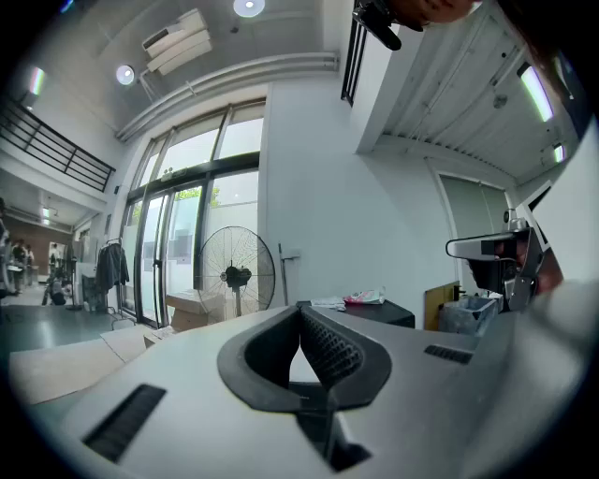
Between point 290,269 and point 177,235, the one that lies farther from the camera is point 177,235.
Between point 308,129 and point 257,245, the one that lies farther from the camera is point 308,129.
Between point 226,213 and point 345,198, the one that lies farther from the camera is point 226,213.
